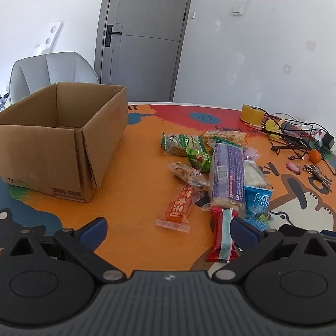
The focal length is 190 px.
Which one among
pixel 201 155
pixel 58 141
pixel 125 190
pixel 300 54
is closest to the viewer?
pixel 58 141

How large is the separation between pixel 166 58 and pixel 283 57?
1335 millimetres

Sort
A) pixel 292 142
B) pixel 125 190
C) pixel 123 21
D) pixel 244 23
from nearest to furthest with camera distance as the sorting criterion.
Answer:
pixel 125 190 < pixel 292 142 < pixel 244 23 < pixel 123 21

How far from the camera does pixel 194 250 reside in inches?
7.59

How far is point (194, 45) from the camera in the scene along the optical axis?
152.5 centimetres

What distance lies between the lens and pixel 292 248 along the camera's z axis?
2.99 inches

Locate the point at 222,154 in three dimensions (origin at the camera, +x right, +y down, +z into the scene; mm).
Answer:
(81, -21, 280)

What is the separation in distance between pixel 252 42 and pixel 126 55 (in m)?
1.218

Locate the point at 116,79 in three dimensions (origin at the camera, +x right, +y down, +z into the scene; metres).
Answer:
(-0.519, -0.894, 1.749)

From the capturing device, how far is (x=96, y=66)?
1588mm

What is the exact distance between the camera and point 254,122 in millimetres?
576

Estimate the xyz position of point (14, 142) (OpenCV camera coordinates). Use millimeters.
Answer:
(-173, -31, 165)

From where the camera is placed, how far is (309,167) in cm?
39.1

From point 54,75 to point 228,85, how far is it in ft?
3.571

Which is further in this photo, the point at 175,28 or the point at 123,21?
the point at 175,28

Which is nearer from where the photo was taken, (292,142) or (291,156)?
(291,156)

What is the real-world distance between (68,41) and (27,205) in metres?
1.829

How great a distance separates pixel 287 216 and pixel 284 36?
1.001m

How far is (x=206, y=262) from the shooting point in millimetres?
182

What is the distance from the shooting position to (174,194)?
0.262 m

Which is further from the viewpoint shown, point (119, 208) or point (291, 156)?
point (291, 156)

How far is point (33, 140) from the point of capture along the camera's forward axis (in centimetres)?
16.4

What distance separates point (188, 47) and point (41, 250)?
78.66 inches
